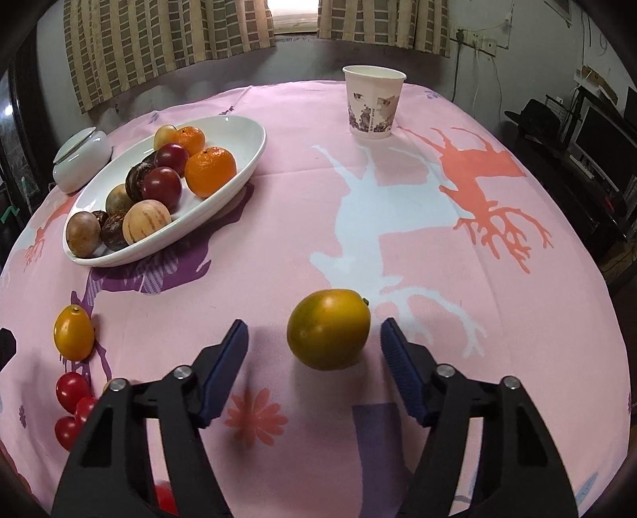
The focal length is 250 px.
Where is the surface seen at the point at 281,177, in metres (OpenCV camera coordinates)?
(-0.032, -0.078, 0.221)

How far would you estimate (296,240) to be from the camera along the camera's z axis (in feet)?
0.57

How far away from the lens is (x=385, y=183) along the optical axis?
20.6cm

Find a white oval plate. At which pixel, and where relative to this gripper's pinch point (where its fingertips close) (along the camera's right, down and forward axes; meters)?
(247, 132), offset (-0.078, -0.182, 0.114)

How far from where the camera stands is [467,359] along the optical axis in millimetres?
112

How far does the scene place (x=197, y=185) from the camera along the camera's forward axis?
0.595 ft

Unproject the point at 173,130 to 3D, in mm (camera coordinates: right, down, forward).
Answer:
(-182, -166, 243)

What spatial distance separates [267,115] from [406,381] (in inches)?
14.25

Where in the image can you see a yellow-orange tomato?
(74, 333)

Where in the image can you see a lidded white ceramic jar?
[82, 157]

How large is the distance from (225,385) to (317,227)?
0.413 ft

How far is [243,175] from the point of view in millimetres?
173

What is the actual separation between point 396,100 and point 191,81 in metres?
0.92

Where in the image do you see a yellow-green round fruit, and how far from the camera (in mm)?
(329,335), 100 mm

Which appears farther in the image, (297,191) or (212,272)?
(297,191)

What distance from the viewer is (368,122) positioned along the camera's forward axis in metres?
0.24

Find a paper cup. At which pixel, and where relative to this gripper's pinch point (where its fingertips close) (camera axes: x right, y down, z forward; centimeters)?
(372, 102), offset (6.1, -20.7, 9.1)

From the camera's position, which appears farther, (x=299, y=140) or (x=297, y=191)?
(x=299, y=140)

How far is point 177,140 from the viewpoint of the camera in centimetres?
23.0

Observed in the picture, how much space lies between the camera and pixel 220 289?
151 millimetres

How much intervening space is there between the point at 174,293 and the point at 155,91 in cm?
106.4
